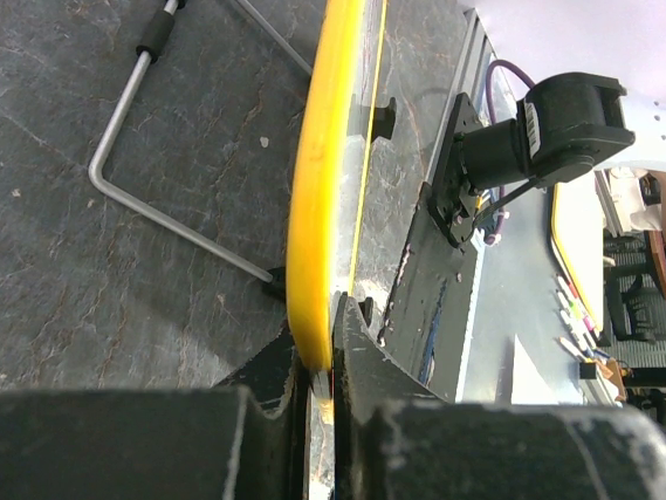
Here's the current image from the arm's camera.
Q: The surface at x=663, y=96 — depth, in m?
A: About 0.701 metres from the camera.
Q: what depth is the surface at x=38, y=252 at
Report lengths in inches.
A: Maybe 6.5 inches.
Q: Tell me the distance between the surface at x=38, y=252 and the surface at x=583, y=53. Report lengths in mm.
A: About 758 millimetres, straight-line.
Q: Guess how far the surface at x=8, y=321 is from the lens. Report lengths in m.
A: The surface at x=8, y=321 sits about 0.154 metres away.
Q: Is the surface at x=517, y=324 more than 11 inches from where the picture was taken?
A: Yep.
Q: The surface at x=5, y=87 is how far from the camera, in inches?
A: About 6.5 inches.
